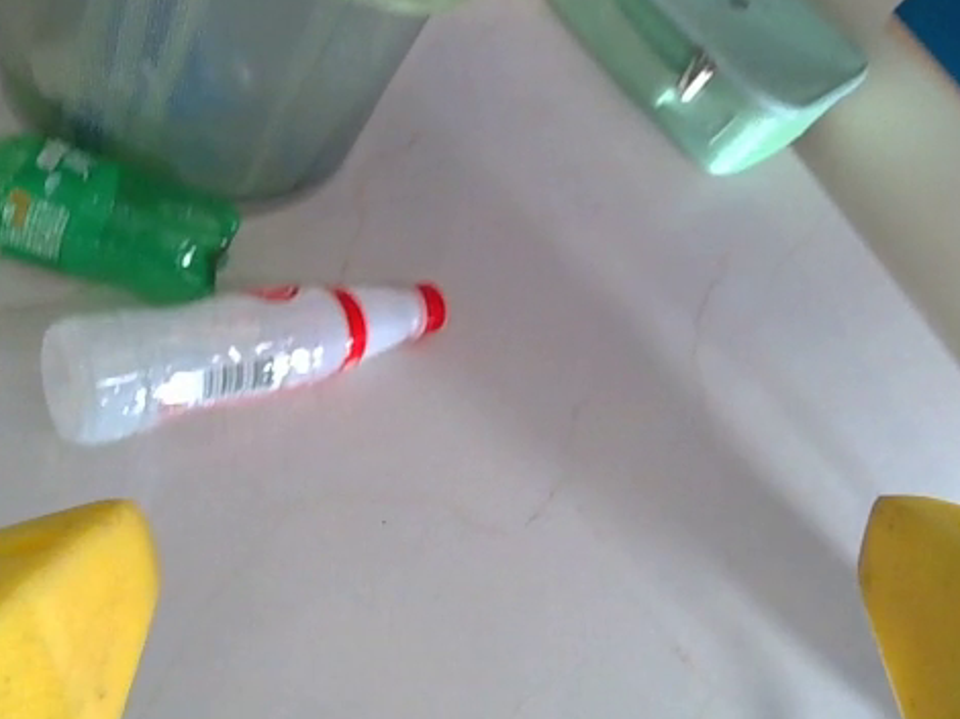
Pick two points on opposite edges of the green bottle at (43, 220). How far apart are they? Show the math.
Actual span ≈ 5.6 cm
Edges: (30, 260), (68, 146)
Span in the image = √((68 - 30)² + (260 - 146)²) = 120 px
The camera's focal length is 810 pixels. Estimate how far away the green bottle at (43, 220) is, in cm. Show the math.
Distance = focal length × actual span / span in the image = 810 × 5.6 / 120 = 37.8 cm
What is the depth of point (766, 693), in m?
0.438
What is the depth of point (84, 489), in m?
0.350
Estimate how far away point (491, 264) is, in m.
0.532
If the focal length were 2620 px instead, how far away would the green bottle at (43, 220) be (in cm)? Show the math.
Distance = focal length × actual span / span in the image = 2620 × 5.6 / 120 = 122.3 cm
